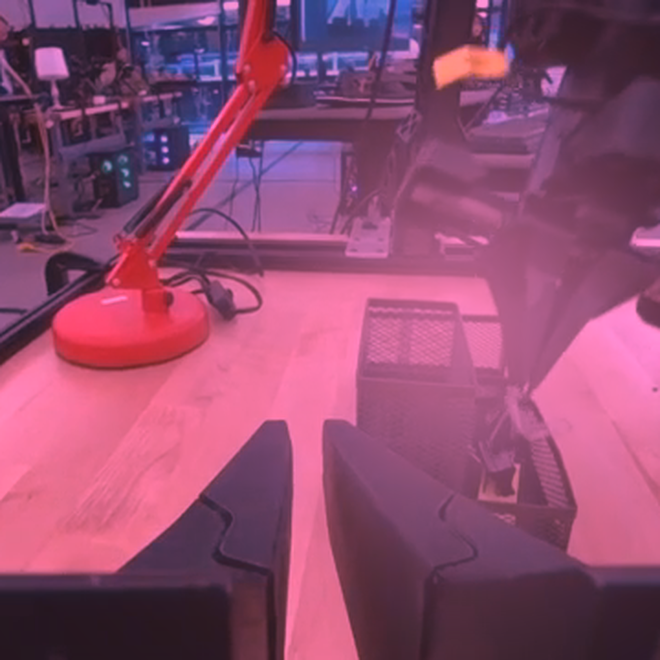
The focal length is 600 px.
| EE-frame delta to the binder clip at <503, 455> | right by 13 cm, down by 12 cm, forward by 19 cm |
